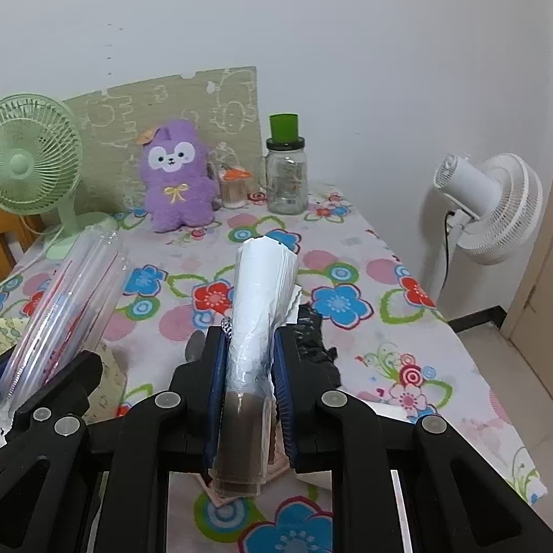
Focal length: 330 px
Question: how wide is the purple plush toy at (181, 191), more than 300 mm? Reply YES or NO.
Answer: NO

